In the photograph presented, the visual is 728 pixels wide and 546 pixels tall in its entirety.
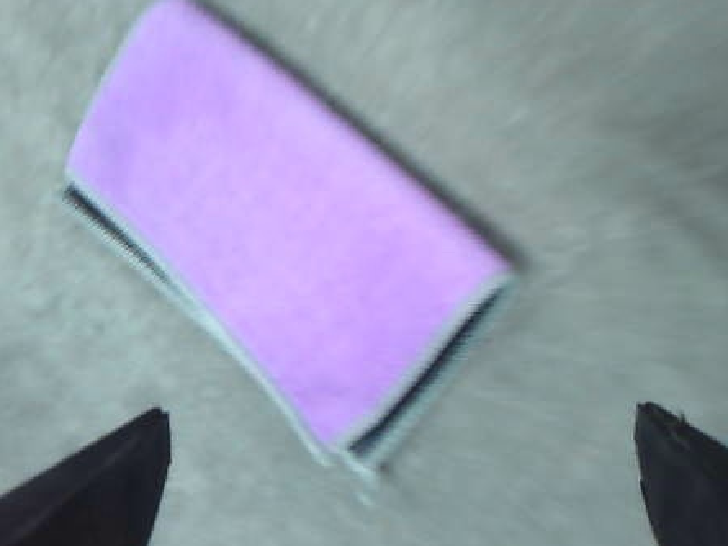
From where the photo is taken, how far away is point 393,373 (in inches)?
12.94

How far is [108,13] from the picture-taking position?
41.5 centimetres

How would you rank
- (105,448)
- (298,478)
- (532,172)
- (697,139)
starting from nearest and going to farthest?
(105,448) < (697,139) < (532,172) < (298,478)

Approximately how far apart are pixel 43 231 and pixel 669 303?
12.90 inches

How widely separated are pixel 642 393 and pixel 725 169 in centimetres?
9.7

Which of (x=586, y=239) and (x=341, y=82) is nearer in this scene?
(x=586, y=239)

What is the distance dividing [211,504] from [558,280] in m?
0.20

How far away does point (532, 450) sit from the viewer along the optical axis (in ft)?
1.03

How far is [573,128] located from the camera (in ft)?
1.04

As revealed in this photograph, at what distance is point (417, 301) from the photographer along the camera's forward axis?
0.32 metres

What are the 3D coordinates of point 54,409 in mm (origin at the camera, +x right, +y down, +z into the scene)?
(-164, 73, 407)

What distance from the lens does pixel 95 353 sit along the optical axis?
0.40 metres

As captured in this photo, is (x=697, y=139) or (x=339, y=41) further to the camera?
(x=339, y=41)

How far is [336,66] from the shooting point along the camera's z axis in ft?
1.19

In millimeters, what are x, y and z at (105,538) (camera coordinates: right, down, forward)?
(-35, 36, 104)

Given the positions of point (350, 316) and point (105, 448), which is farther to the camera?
point (350, 316)

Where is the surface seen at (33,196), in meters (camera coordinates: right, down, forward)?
(-0.184, -0.043, 0.425)

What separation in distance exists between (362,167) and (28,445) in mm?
239

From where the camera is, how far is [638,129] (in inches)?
12.09

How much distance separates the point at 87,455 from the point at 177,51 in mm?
302

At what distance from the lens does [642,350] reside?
0.30 metres

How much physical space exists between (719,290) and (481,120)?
0.410 feet

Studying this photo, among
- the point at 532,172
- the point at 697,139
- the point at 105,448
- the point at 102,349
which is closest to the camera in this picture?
the point at 105,448
